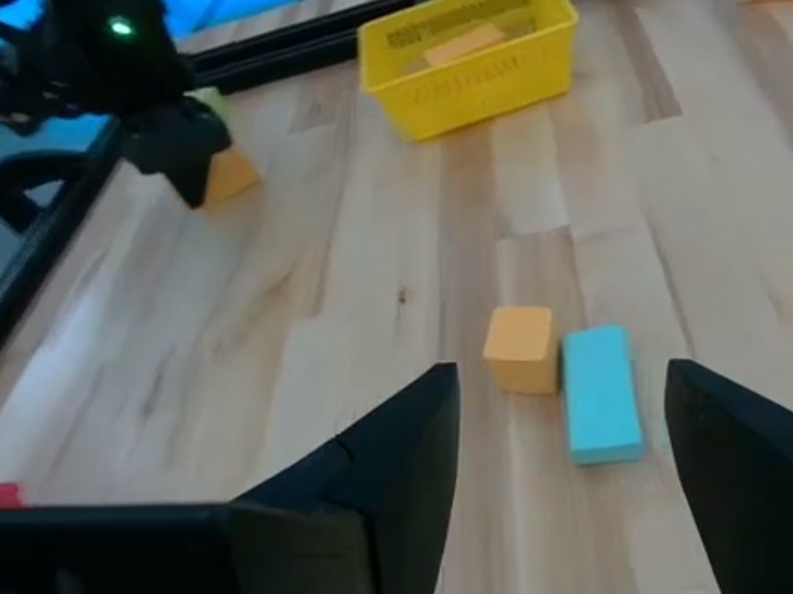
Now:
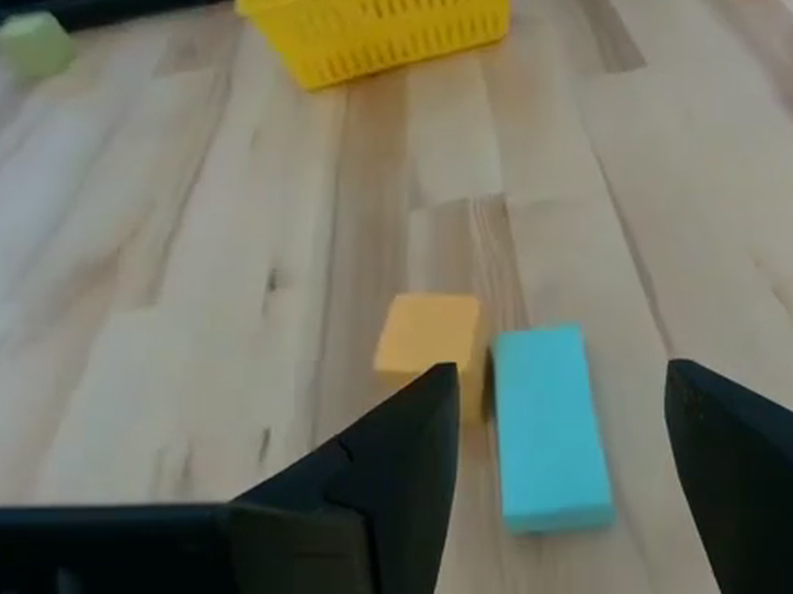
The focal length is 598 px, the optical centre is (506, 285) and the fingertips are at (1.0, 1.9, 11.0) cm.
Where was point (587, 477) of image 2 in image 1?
[626, 427]
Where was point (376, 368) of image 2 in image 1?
[485, 360]
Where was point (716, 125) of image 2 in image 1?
[735, 166]
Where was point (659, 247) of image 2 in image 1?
[686, 267]
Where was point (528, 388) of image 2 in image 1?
[587, 371]
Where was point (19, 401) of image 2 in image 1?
[240, 386]
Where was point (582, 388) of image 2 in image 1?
[623, 370]
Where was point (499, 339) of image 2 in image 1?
[567, 338]
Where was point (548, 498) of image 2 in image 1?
[600, 440]
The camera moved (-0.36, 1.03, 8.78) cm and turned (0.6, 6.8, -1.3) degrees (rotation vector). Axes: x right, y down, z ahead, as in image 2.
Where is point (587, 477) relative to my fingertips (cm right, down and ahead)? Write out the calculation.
In image 1: (626, 427)
Lens distortion: small
Corrected for the turn = (626, 427) rotated by (-0.6, -6.8, 1.3) degrees = (551, 433)
Disparity in y = 433 - 477 = -44 px
Pixels from centre = 433 - 285 = 148 px
Depth = (focal length * move down - pixels from centre * move ahead) / disparity = (598 * 1.03 - 148 * 8.78) / (-44) = (615.94 - 1299.44) / (-44) = -683.5 / (-44) = 15.5 cm
Right of the camera = (x - centre x) * depth / focal length = (587 - 506) * 15.5 / 598 = 2.1 cm
Down from the camera = (y - centre y) * depth / focal length = (477 - 285) * 15.5 / 598 = 5.0 cm
Offset = (right, down, depth) - fingertips = (2.1, 5.0, 15.5) - (1.0, 1.9, 11.0) = (1.1, 3.1, 4.5) cm
Would closing now pinch that exact spot? no
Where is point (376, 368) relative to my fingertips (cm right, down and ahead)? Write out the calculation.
In image 1: (485, 360)
Lens distortion: small
Corrected for the turn = (485, 360) rotated by (-0.6, -6.8, 1.3) degrees = (411, 366)
Disparity in x = 411 - 376 = 35 px
Pixels from centre = 411 - 506 = -95 px
Depth = (focal length * move right - pixels from centre * move ahead) / disparity = (598 * (-0.36) - (-95) * 8.78) / 35 = (-215.28 - (-834.1)) / 35 = 618.82 / 35 = 17.7 cm
Right of the camera = (x - centre x) * depth / focal length = (376 - 506) * 17.7 / 598 = -3.8 cm
Down from the camera = (y - centre y) * depth / focal length = (368 - 285) * 17.7 / 598 = 2.5 cm
Offset = (right, down, depth) - fingertips = (-3.8, 2.5, 17.7) - (1.0, 1.9, 11.0) = (-4.8, 0.6, 6.7) cm
Would closing now pinch that exact spot? no
